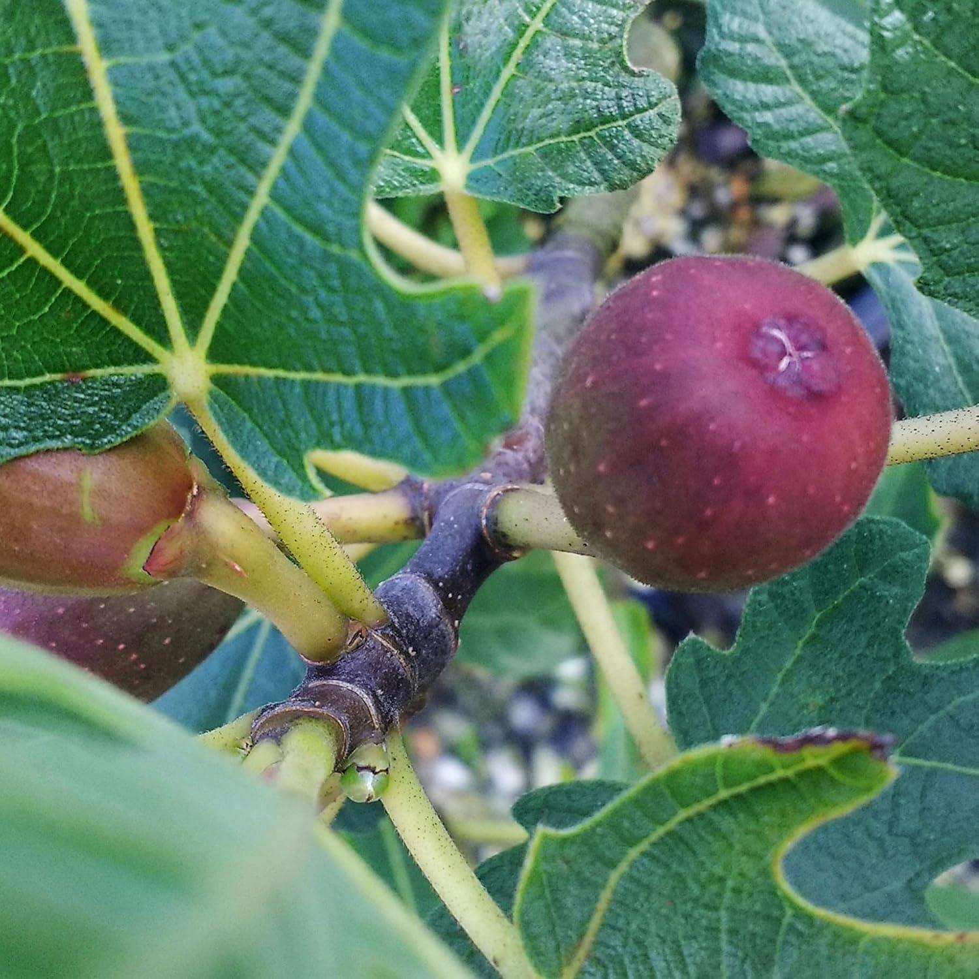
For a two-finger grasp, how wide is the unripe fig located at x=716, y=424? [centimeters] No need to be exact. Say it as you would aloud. Four centimetres
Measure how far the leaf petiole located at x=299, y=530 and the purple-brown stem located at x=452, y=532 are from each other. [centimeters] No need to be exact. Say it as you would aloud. Three centimetres
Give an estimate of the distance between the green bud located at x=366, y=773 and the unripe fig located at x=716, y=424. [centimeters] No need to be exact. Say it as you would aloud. Six centimetres
